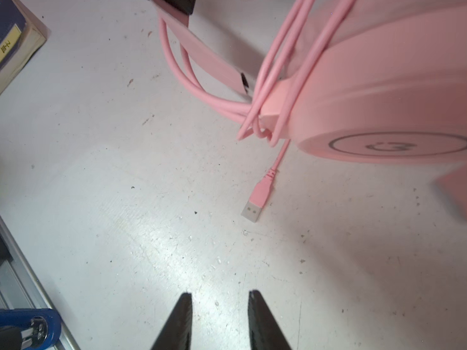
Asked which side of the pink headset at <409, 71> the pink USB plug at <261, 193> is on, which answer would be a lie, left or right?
Right.
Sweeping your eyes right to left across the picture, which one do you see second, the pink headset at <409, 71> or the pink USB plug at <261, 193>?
The pink USB plug.
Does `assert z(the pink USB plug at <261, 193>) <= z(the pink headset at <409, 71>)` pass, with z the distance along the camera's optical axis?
No.
